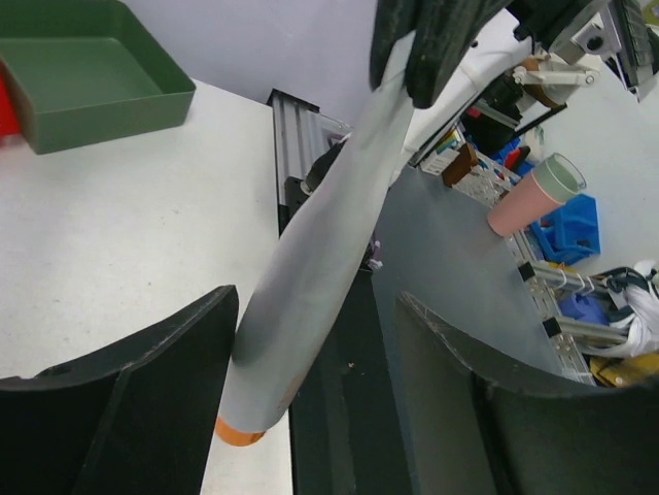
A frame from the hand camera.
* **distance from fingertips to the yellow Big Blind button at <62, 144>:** not in the image
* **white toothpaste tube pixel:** <319, 258>
